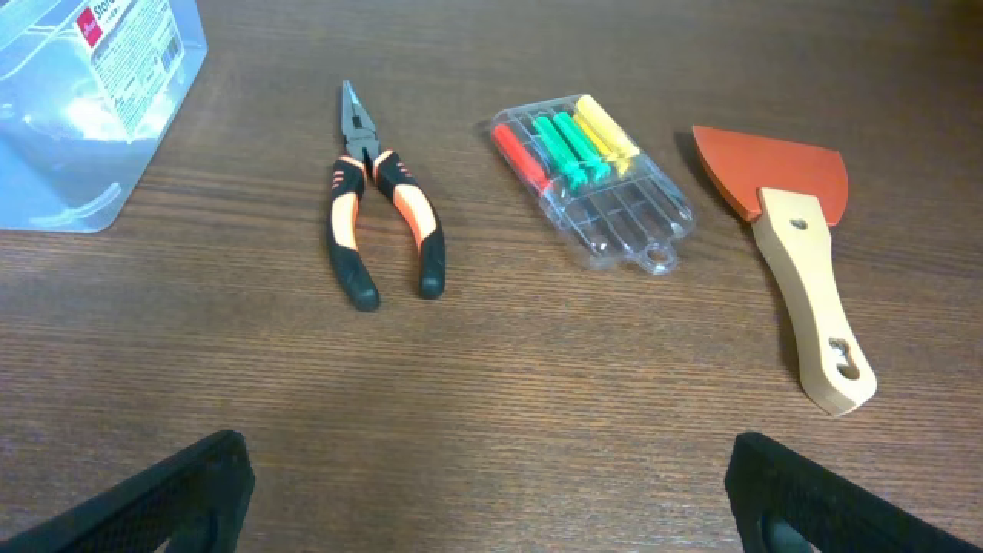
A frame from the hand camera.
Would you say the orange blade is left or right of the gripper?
Right
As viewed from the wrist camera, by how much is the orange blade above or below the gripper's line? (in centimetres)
0.8 centimetres up
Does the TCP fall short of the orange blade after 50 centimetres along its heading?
No
